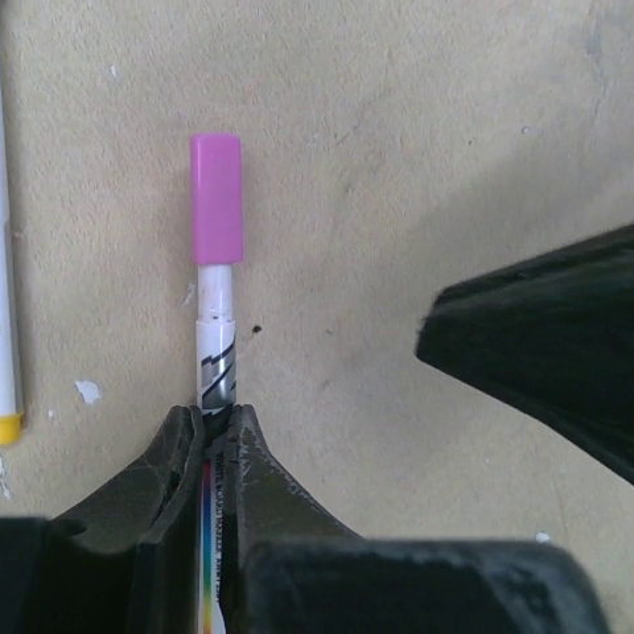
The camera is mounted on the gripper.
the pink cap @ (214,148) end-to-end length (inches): 1.2
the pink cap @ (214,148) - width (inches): 0.5
